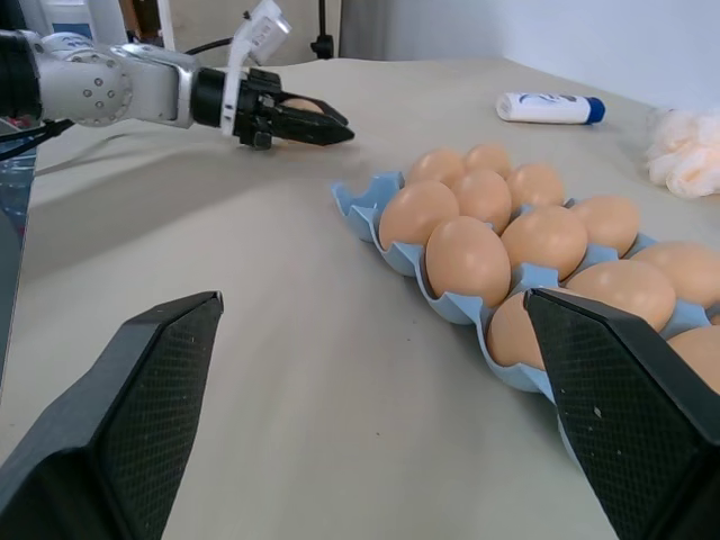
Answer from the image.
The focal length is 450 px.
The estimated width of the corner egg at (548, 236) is 0.042 metres.
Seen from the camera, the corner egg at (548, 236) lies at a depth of 0.235 metres.
